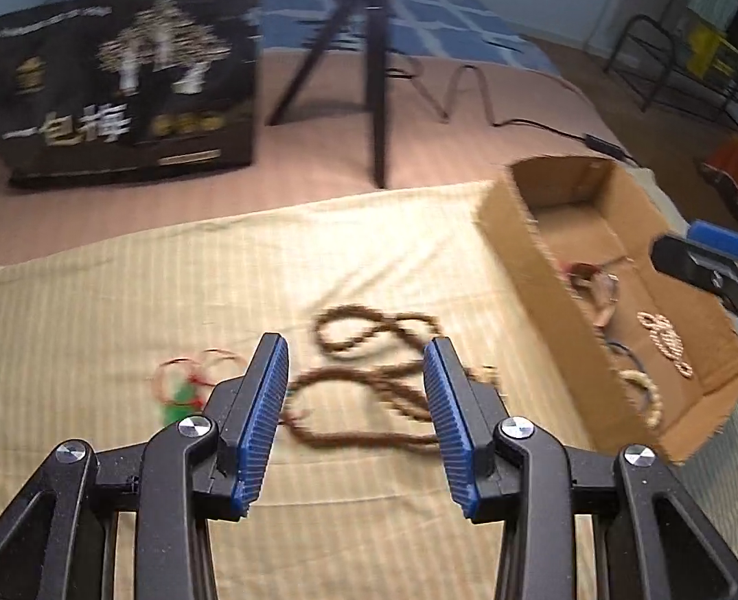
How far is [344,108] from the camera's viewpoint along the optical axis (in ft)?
1.353

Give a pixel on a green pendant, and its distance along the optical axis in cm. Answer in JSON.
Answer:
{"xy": [182, 389], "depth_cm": 23.0}

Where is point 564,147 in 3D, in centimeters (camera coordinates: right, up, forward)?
(24.8, 18.3, 46.5)

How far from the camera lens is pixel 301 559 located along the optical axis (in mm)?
198

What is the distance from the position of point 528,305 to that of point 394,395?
0.127 metres

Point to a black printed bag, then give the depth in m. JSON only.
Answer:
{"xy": [124, 96], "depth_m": 0.249}

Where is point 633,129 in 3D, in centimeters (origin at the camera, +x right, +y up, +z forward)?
(103.9, 61.7, 131.0)

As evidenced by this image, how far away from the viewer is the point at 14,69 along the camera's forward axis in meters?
0.197

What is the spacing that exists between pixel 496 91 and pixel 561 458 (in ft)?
1.790

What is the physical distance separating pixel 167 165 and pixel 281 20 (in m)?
0.388

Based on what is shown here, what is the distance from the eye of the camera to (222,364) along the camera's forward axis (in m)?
0.245

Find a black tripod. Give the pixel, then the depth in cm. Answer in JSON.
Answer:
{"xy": [372, 82], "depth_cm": 30.7}

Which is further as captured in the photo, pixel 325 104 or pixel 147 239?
pixel 325 104

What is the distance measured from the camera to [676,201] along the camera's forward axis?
3.649ft

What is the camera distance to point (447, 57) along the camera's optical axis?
554mm

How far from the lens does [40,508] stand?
5.4 centimetres

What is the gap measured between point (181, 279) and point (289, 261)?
0.252ft

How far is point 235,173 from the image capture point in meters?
0.332

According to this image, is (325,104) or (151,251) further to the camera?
(325,104)

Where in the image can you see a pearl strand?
(662, 343)

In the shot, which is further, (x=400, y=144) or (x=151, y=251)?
(x=400, y=144)

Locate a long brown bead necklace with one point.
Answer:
(372, 384)
